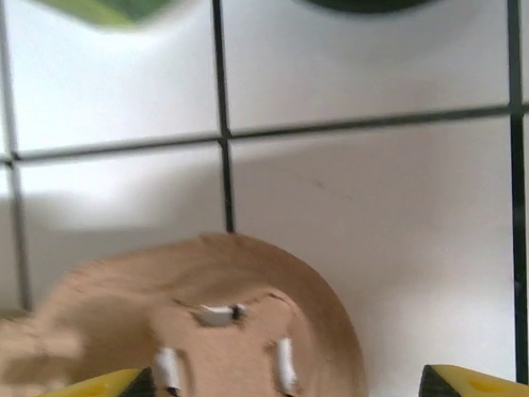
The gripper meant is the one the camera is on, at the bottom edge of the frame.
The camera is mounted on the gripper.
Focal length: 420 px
Question: is the brown cardboard cup carrier near (122,308) more right than the gripper fingers
Answer: No.

Question: How far away along the pointing direction is the brown cardboard cup carrier near (122,308) from the gripper fingertips, in inches? Roughly is fine.
Answer: 2 inches.

